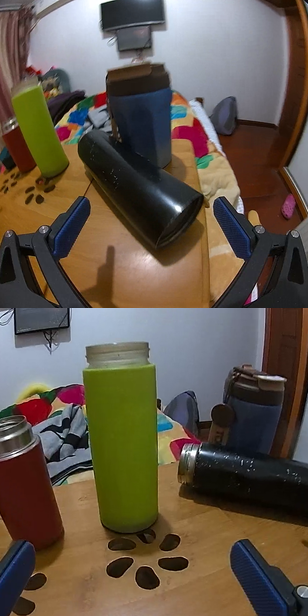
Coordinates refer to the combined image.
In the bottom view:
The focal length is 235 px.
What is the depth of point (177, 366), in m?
1.853
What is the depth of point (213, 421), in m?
0.288
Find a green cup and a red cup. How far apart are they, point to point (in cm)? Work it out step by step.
Green cup: pixel (122, 442), depth ~ 19.2 cm
Red cup: pixel (23, 480), depth ~ 17.9 cm
Difference across the image ~ 8.8 cm
Depth difference = 19.2 - 17.9 = 1.3 cm
Total distance = sqrt(difference across the image**2 + depth difference**2) = sqrt(8.8**2 + 1.3**2) = 8.9 cm
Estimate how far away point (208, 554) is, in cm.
20.9
